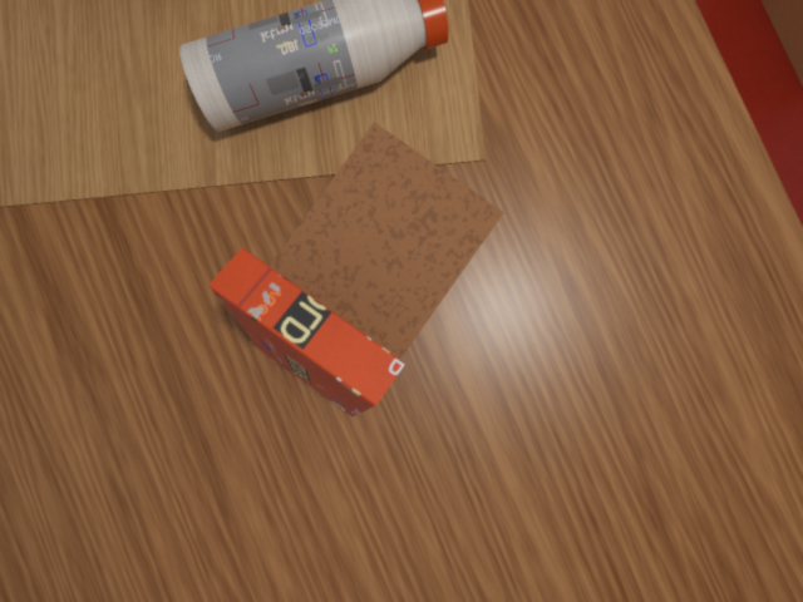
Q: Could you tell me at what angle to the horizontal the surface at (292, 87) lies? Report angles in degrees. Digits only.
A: 62
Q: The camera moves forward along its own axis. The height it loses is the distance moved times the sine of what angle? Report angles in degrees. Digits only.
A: 87
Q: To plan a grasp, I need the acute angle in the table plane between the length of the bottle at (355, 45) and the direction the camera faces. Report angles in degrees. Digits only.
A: 72
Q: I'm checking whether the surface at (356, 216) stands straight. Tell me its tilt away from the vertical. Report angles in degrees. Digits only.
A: 90
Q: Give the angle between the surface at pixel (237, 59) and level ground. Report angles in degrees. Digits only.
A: 10
